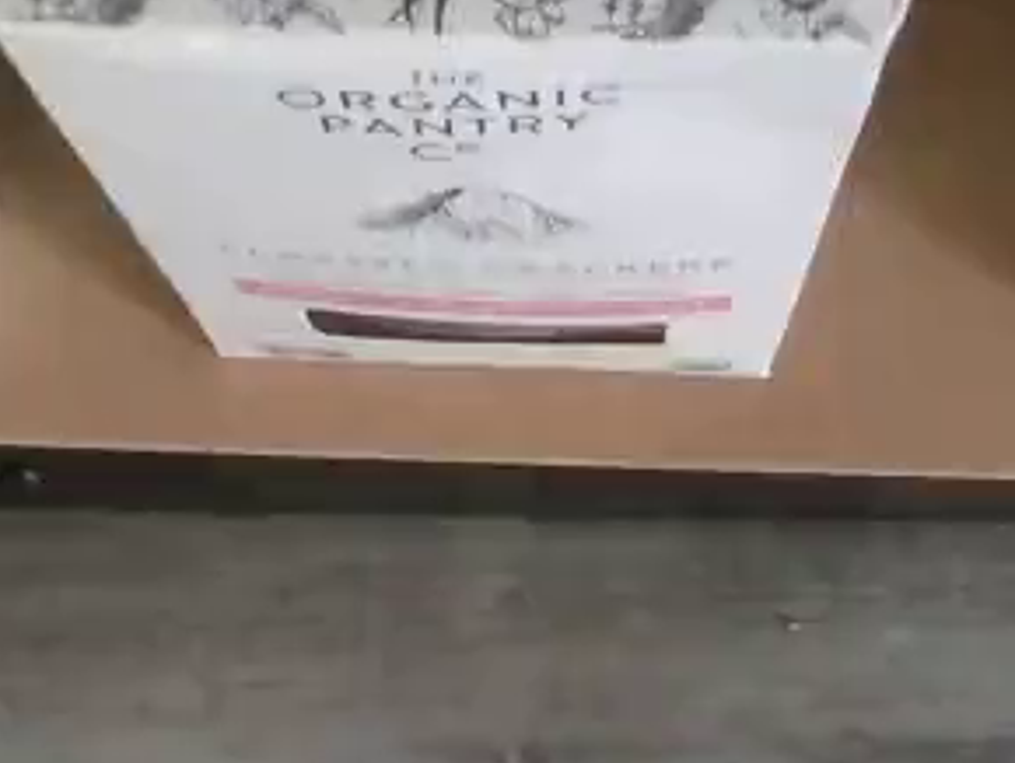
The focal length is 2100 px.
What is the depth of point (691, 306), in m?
0.402
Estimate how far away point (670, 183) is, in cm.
33.2
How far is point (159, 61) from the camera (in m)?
0.284
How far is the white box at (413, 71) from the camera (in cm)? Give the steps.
True span ≈ 11.7 cm
Edge pixels: (22, 71), (876, 71)
Apparent span = 876 - 22 = 854 px
Distance = focal length * true span / apparent span = 2100 * 11.7 / 854 = 28.8 cm
